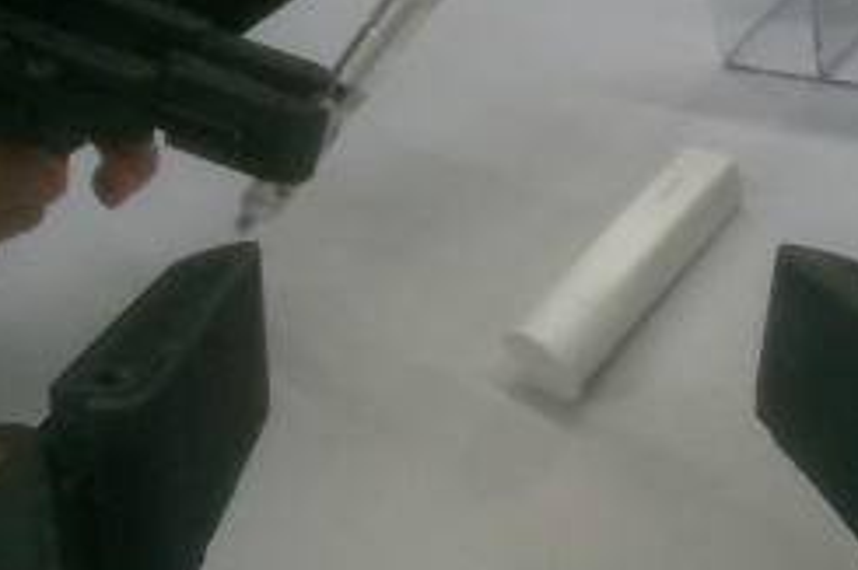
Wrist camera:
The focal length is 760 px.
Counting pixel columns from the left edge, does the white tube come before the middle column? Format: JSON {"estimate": "no"}
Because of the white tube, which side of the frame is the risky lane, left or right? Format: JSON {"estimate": "right"}
